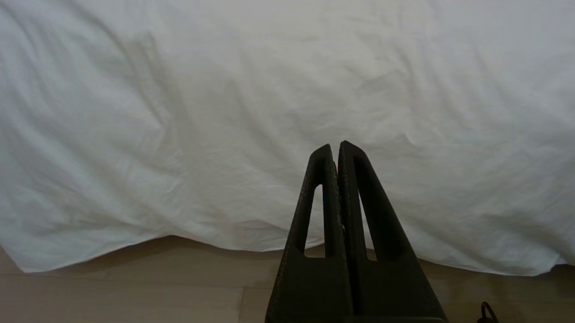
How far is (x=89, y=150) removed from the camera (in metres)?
0.471

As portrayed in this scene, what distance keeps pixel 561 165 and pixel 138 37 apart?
0.514 metres

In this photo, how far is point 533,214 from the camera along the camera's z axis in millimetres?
420

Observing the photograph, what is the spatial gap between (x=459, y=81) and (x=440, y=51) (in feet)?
0.134

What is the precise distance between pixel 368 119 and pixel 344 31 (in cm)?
10.4

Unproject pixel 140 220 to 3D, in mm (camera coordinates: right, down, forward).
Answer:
(-223, 91, 531)

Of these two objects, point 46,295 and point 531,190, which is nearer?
point 531,190

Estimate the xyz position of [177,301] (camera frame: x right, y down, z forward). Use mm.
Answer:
(-242, 308, 758)

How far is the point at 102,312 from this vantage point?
0.755 m

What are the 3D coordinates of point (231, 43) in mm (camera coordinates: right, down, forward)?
(-62, -133, 393)

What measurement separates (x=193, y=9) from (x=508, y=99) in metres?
0.369

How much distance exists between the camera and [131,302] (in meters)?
0.764

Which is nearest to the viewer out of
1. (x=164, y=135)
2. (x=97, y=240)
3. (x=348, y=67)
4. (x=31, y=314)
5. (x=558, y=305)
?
(x=348, y=67)

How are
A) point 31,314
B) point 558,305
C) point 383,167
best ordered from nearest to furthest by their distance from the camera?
point 383,167 → point 558,305 → point 31,314

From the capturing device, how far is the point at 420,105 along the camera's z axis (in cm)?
38.5

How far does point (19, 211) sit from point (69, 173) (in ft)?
0.513

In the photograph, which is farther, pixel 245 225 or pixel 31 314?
pixel 31 314

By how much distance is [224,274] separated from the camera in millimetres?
783

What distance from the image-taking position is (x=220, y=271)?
78.6cm

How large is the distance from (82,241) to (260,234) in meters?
0.345

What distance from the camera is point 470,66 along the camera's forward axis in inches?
14.71

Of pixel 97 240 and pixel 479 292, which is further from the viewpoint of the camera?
pixel 479 292

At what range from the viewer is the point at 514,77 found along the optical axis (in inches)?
14.47
